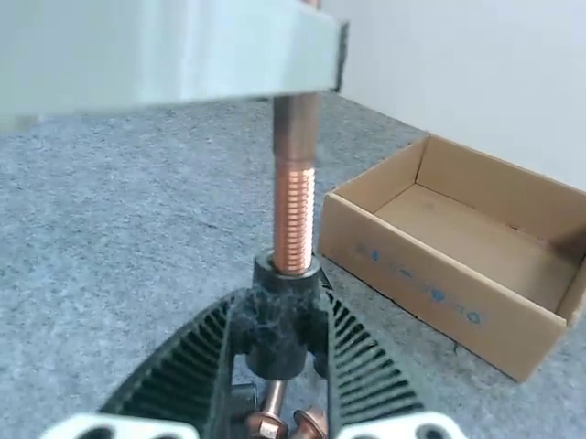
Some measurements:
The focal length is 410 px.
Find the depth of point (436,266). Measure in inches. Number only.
9.1
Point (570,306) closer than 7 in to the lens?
no
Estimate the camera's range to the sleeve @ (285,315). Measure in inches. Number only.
4.2
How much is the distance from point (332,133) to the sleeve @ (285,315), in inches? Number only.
15.1
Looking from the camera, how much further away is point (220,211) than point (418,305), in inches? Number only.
3.1
